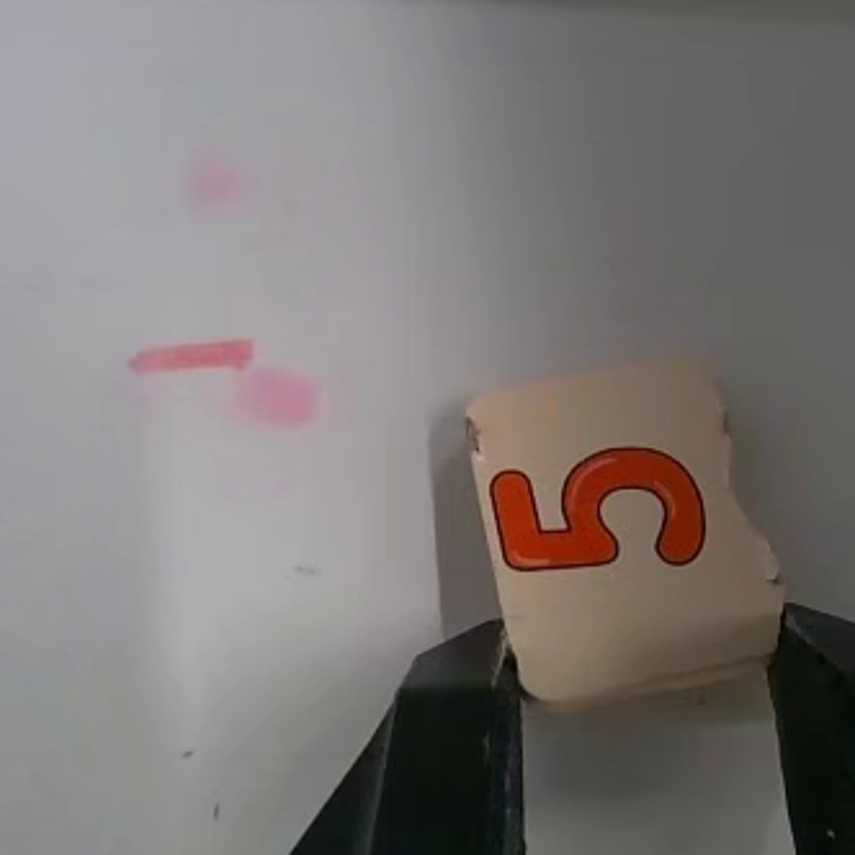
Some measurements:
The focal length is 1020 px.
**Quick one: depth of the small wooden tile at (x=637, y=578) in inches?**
roughly 3.9 in

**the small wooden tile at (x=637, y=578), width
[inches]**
roughly 1.0 in

